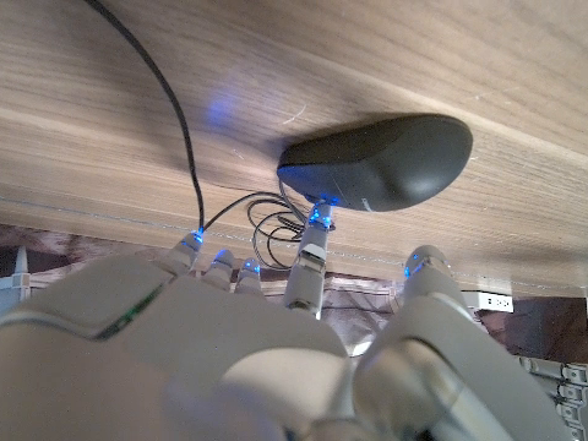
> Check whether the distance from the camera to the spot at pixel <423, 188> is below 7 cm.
no
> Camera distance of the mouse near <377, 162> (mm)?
132 mm
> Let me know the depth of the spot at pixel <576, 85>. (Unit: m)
0.111 m
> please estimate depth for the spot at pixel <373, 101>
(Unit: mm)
127 mm
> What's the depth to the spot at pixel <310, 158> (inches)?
5.7 in
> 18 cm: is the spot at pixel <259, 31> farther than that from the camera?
no
